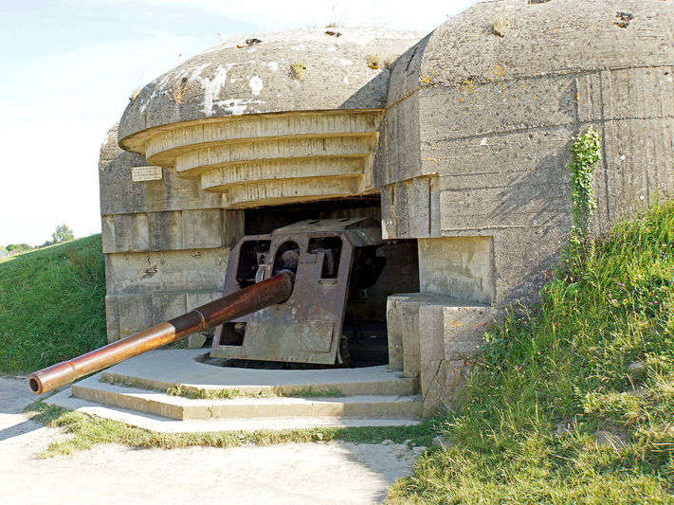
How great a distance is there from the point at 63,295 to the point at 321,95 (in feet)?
16.3

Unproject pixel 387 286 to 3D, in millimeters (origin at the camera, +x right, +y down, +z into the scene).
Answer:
(606, 412, 7873)

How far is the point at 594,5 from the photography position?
13.8 feet

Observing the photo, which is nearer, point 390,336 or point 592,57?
point 592,57

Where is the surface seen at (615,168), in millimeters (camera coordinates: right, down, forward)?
(1697, -514, 3977)

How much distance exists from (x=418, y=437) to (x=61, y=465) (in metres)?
2.16

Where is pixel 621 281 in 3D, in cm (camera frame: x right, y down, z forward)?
(159, 16, 366)

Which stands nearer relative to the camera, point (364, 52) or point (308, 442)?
point (308, 442)

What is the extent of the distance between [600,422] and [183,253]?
4.90m

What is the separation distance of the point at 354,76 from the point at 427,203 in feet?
3.99

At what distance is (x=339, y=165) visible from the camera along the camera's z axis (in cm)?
543

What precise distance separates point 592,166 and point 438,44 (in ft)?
4.18

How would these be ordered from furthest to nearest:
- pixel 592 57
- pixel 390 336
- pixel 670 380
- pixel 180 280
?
pixel 180 280, pixel 390 336, pixel 592 57, pixel 670 380

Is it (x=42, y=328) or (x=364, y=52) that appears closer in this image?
(x=364, y=52)

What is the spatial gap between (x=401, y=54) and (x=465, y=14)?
775 millimetres

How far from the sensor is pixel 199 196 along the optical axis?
6682 mm

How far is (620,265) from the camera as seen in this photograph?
3742mm

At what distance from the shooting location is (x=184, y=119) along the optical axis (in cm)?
503

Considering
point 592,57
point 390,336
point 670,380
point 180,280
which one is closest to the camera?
point 670,380

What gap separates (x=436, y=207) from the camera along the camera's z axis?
436 centimetres

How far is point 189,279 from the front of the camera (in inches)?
273

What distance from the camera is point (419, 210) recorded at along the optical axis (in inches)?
178

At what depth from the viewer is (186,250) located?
22.7ft
